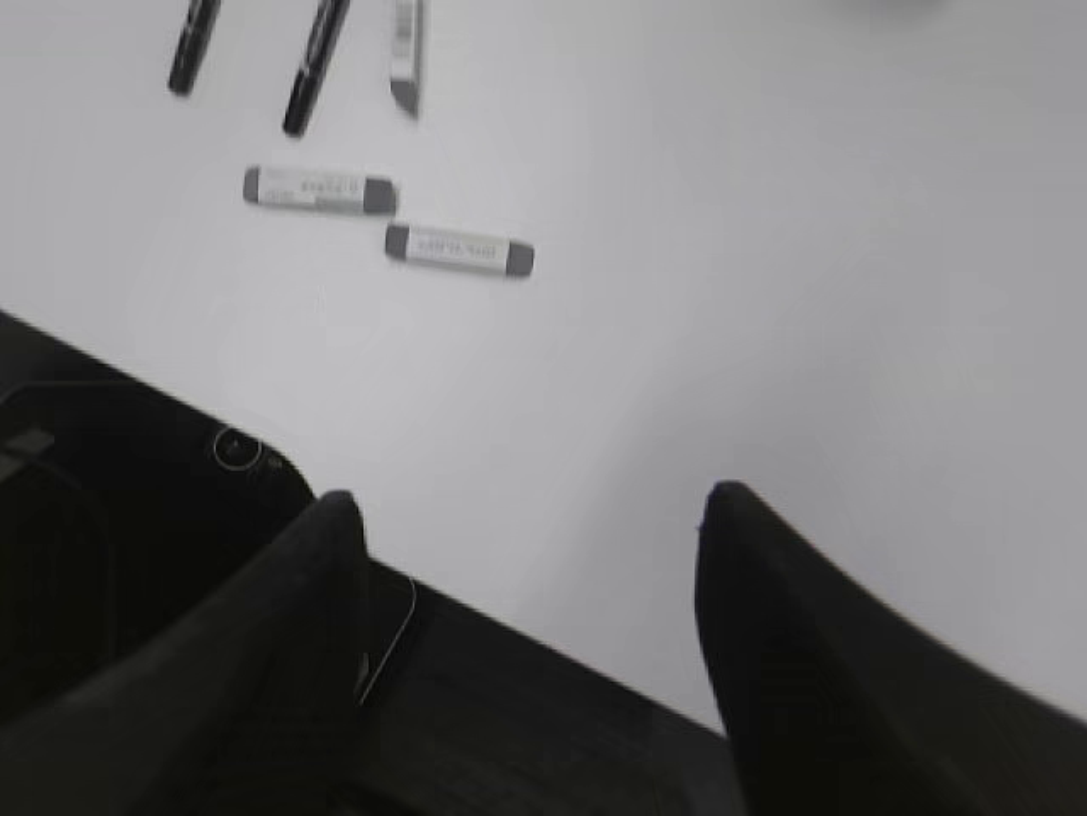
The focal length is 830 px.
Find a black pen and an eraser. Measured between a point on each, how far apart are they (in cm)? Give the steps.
Black pen: pixel (330, 33), depth ≈ 36.2 cm
Eraser: pixel (420, 245), depth ≈ 36.2 cm
Gap in the image plane ≈ 9.9 cm
Depth gap = 36.2 - 36.2 = 0.0 cm
Straight-line distance = √(gap in the image plane² + depth gap²) = √(9.9² + 0.0²) = 9.9 cm
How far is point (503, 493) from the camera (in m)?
0.372
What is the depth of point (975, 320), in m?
0.385
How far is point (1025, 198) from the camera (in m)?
0.387
